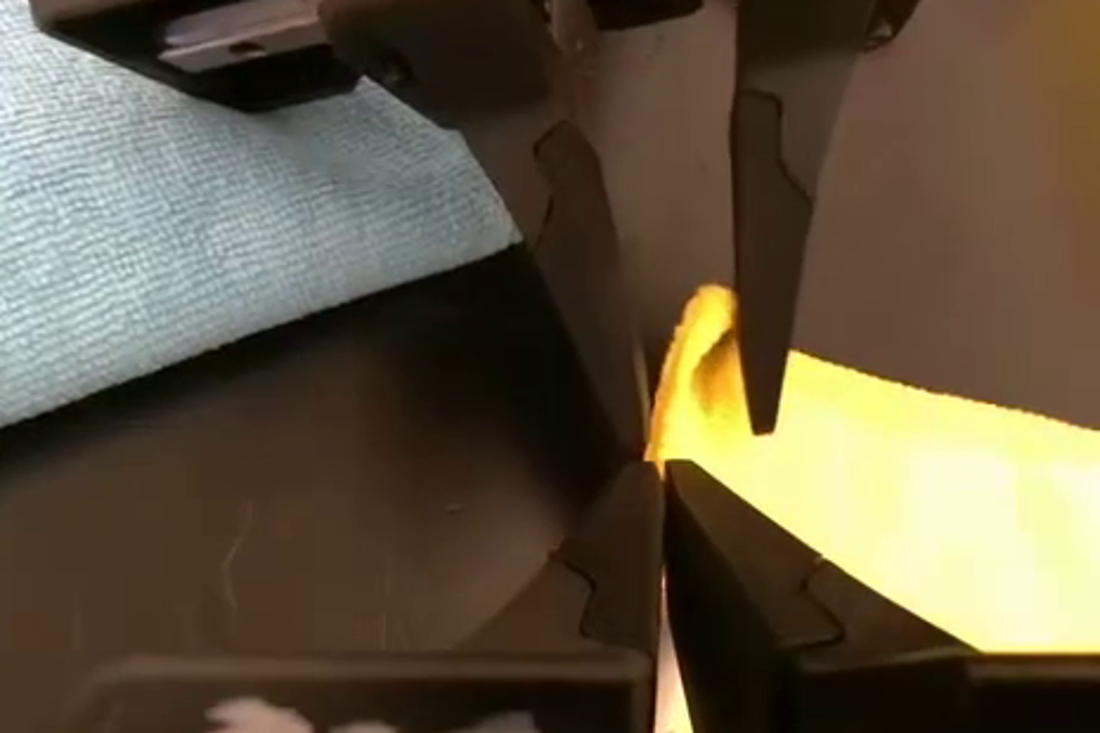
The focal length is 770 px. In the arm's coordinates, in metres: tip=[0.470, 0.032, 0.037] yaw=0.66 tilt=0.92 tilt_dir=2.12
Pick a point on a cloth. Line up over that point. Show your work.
Cloth: at (83, 225)
Going straight down, the gripper lands at: (607, 572)
Error right in the picture ≈ -0.097 m
Error up in the picture ≈ 0.049 m
Picture right, in the arm's axes = (cos(yaw), sin(yaw)) = (cos(0.66), sin(0.66)) = (0.790, 0.613)
Picture up, in the arm's axes = (-sin(yaw), cos(yaw)) = (-0.613, 0.790)
Move = error right × picture right + error up × picture up = -0.097 × (0.790, 0.613) + 0.049 × (-0.613, 0.790) = (-0.107, -0.021) m
Target = tip + move = (0.470, 0.032) + (-0.107, -0.021) = (0.363, 0.011) m
Length of the move = √((-0.107)² + (-0.021)²) = 0.109 m
Lined up before moving (within 0.02 m)? 0.109 ≥ 0.02, so no
